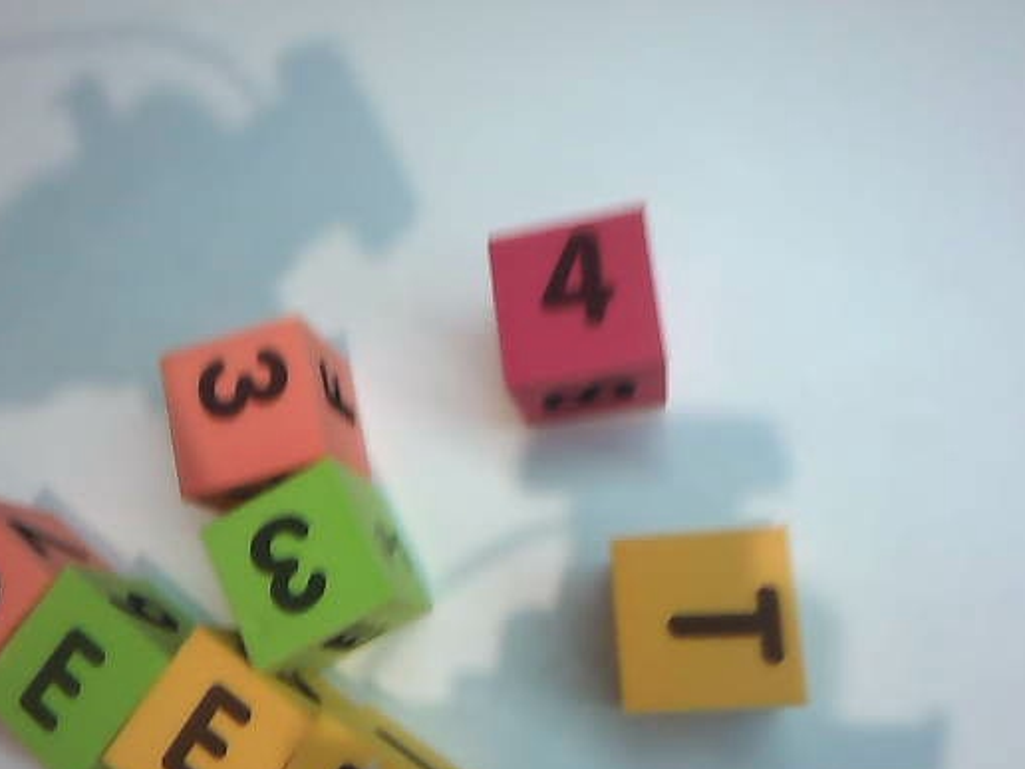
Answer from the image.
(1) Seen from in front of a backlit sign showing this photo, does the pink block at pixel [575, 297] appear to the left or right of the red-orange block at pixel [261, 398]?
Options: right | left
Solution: right
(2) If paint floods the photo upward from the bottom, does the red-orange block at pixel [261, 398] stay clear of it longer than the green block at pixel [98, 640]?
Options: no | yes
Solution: yes
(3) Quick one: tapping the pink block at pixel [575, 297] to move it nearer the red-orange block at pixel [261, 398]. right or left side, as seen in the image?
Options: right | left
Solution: right
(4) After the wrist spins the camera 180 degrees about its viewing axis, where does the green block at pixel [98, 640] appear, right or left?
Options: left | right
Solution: right
